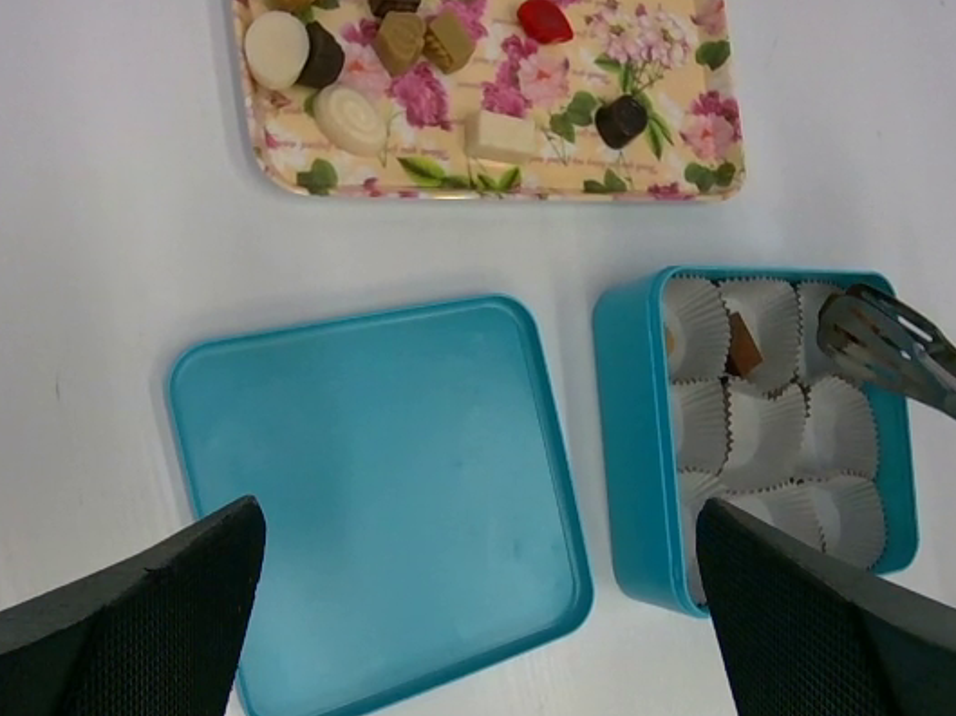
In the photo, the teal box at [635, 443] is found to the right of the gripper.
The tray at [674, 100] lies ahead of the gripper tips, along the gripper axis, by 35.3cm.
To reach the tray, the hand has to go right.
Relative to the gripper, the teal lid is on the left.
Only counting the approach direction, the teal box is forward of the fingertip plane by 15.3cm.
